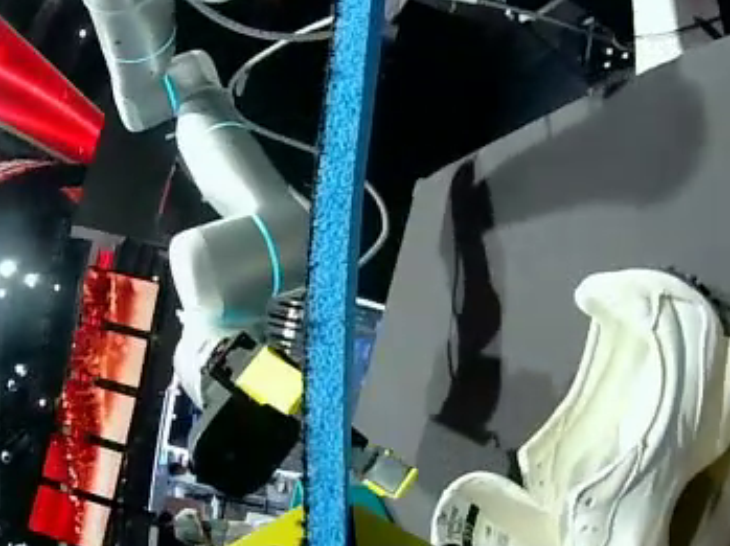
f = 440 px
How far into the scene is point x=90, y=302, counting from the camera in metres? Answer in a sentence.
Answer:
From where the picture was taken, point x=90, y=302 is about 5.58 m away.
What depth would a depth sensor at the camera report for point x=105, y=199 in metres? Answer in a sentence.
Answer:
Measured from the camera, point x=105, y=199 is 2.04 m away.
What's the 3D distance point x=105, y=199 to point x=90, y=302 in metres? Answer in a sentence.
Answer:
The vector from point x=105, y=199 to point x=90, y=302 has a length of 4.46 m.
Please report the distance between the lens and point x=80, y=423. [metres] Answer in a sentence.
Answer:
From where the picture was taken, point x=80, y=423 is about 5.33 m away.
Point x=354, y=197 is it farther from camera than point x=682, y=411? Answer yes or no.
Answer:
no
